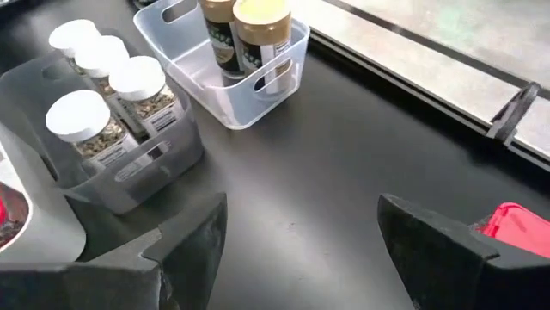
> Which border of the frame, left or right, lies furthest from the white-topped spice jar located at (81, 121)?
right
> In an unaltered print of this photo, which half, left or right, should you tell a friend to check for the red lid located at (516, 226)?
right
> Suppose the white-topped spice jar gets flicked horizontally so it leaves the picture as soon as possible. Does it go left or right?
left
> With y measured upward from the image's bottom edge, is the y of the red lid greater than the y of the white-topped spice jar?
no
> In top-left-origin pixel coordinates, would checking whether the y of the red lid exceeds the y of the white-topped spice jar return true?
yes
